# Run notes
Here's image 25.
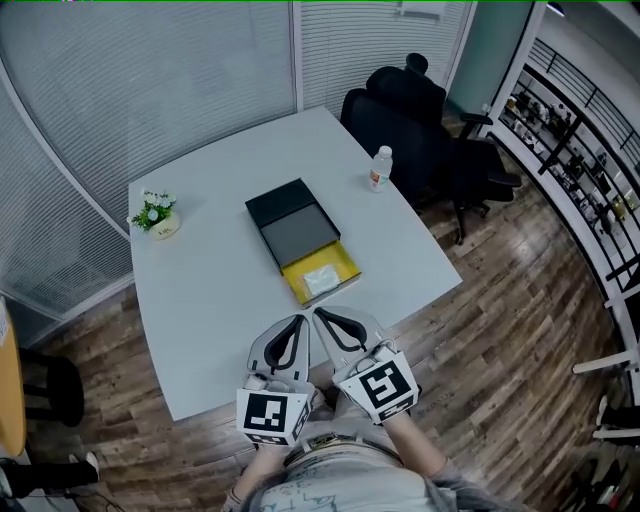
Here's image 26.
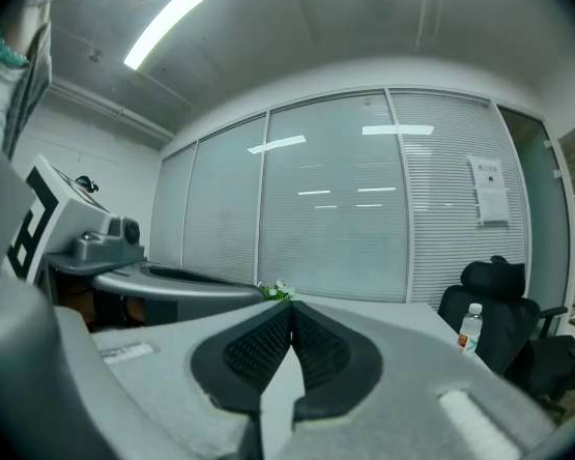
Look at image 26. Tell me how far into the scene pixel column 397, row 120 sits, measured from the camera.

The depth at pixel column 397, row 120 is 90.7 centimetres.

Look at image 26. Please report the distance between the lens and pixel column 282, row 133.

From where the picture was taken, pixel column 282, row 133 is about 132.8 centimetres away.

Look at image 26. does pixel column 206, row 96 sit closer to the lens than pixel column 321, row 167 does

nope

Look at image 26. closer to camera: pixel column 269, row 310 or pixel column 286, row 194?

Looking at pixel column 269, row 310 and pixel column 286, row 194, the camera sits closer to pixel column 269, row 310.

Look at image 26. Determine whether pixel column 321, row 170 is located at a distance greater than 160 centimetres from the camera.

nope

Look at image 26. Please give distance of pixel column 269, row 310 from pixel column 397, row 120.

The estimated distance from pixel column 397, row 120 to pixel column 269, row 310 is 149.7 centimetres.

